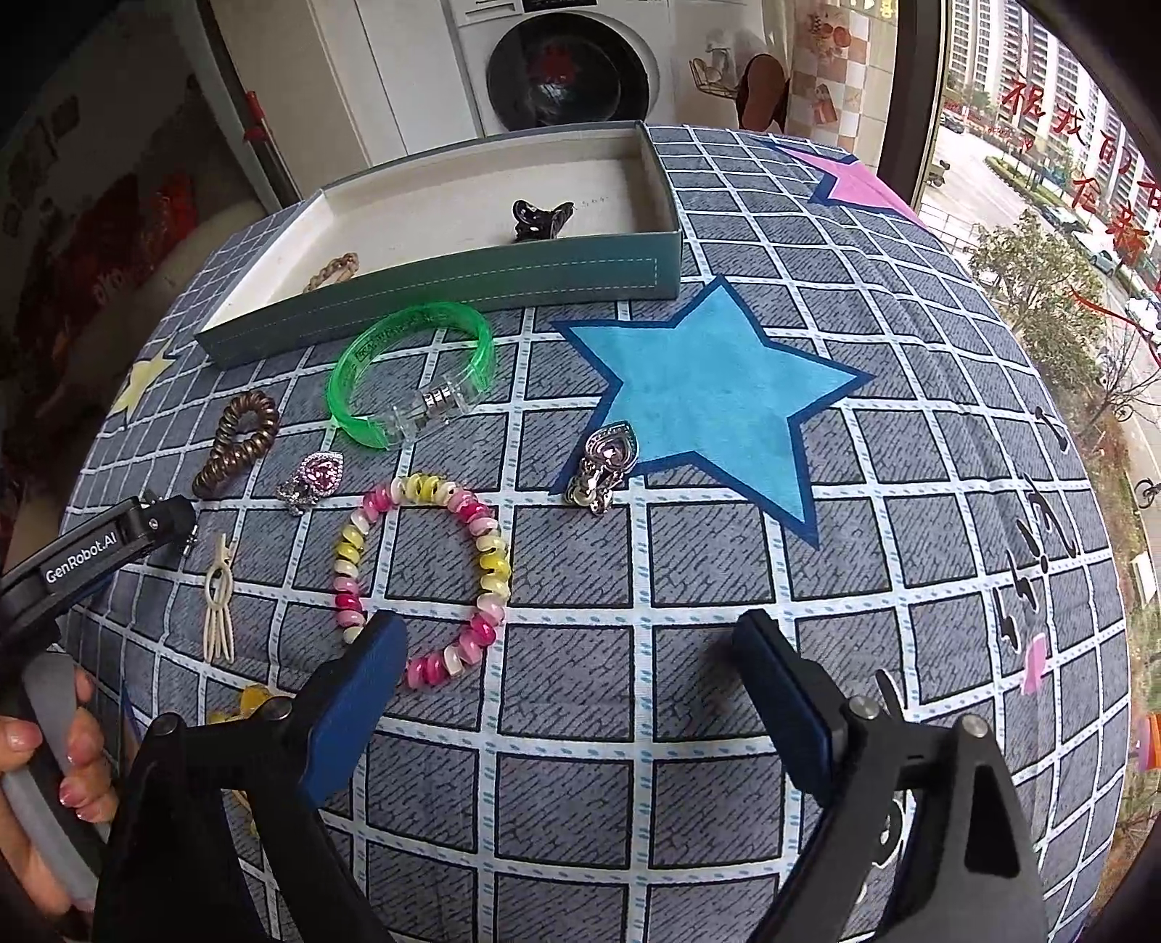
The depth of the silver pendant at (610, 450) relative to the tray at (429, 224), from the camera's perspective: closer.
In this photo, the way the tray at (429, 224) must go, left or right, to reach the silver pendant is right.
